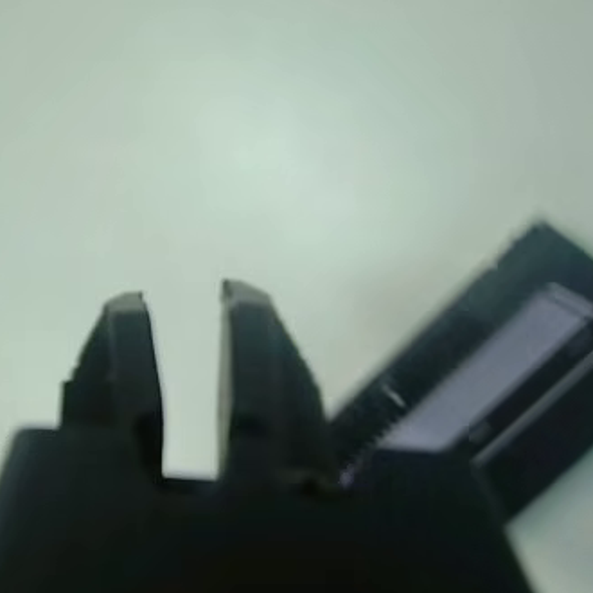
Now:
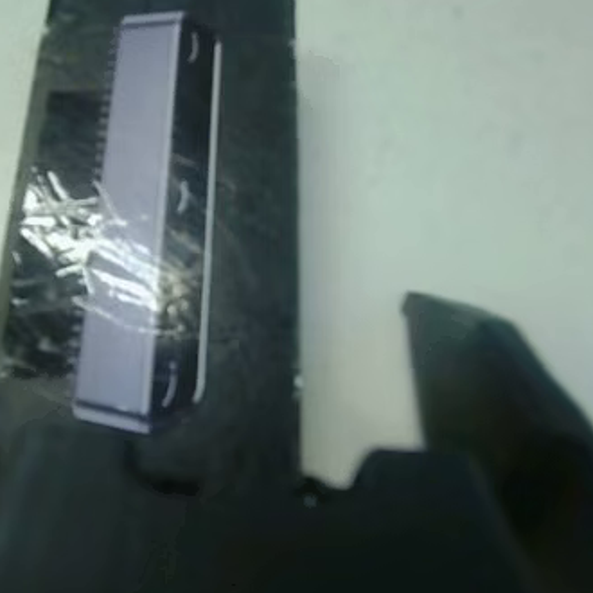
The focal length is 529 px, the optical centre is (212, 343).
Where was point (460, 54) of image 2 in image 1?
out of view
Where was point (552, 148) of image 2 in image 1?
out of view
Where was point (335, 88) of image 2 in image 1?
out of view
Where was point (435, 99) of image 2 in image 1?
out of view
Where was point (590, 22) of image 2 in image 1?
out of view
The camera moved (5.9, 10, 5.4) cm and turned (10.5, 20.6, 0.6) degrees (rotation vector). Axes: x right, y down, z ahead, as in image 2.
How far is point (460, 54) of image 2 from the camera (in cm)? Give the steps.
Same point in image 1: out of view, so can't triangulate
Depth by eye ≈ 14.4 cm
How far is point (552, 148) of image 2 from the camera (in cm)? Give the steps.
Same point in image 1: out of view, so can't triangulate
Depth by eye ≈ 13.5 cm
